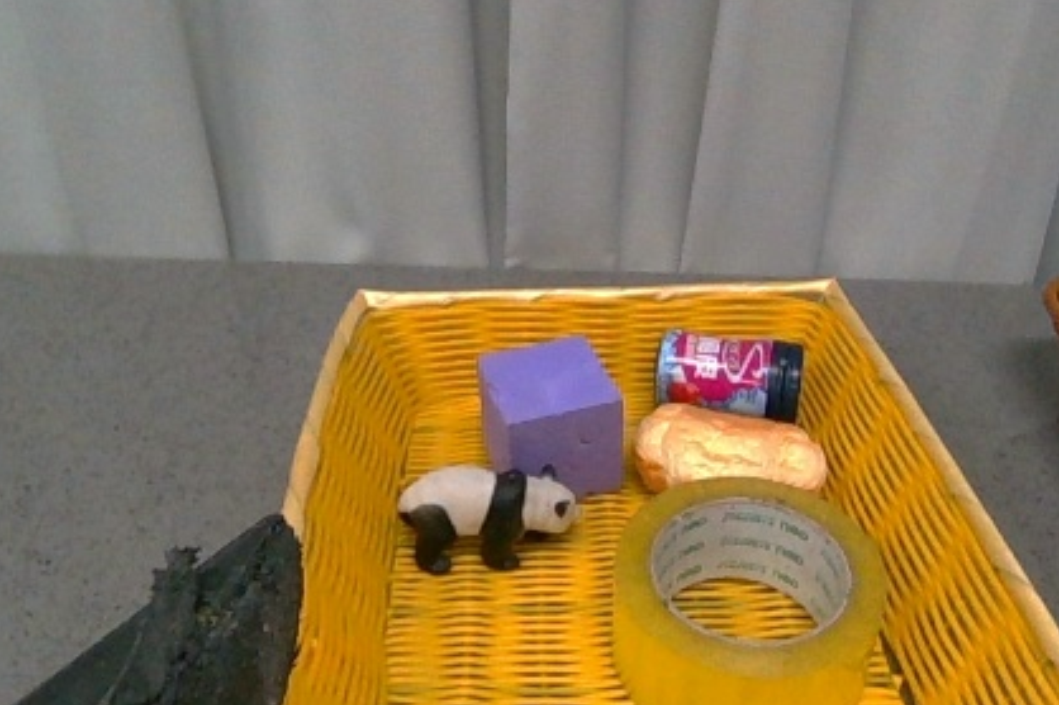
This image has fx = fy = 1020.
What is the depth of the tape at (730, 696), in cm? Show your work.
Actual size ≈ 9.8 cm
Opposite edges: (617, 591), (872, 643)
Apparent size = √((872 - 617)² + (643 - 591)²) = 260 px
Distance = focal length · actual size / apparent size = 1020 · 9.8 / 260 = 38.4 cm
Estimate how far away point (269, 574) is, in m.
0.089
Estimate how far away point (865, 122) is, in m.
0.680
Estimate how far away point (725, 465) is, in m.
0.469
